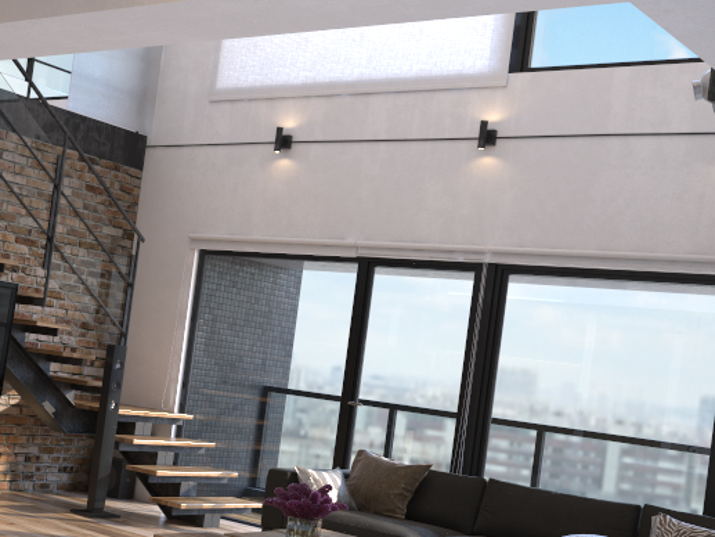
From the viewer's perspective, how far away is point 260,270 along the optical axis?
30.5 ft

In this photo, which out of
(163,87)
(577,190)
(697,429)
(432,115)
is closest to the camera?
(697,429)

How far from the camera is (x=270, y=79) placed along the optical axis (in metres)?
9.42

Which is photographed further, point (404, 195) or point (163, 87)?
point (163, 87)

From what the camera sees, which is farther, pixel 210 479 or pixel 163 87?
pixel 163 87

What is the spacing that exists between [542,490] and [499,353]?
1.16 meters

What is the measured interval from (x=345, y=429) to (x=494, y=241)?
171 cm

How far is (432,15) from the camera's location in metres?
3.54

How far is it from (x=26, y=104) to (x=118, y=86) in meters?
0.90

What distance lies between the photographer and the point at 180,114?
391 inches

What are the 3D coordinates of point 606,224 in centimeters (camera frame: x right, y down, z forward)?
(152, -26, 771)

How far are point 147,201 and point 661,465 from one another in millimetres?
4726

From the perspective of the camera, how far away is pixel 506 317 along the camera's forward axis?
8092 millimetres

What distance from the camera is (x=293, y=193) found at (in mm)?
9151

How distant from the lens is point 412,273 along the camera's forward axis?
8554mm

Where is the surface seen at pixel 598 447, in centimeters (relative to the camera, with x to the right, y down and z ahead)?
(147, 110, 761)

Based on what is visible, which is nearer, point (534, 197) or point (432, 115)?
point (534, 197)

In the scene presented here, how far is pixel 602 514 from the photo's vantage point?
6921mm

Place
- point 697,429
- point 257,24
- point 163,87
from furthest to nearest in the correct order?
1. point 163,87
2. point 697,429
3. point 257,24

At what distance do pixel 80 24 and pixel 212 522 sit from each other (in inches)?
206

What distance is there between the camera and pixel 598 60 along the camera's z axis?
26.2 feet

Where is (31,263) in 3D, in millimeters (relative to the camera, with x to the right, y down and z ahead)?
(-2473, -40, 9164)

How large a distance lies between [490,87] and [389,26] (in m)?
0.98
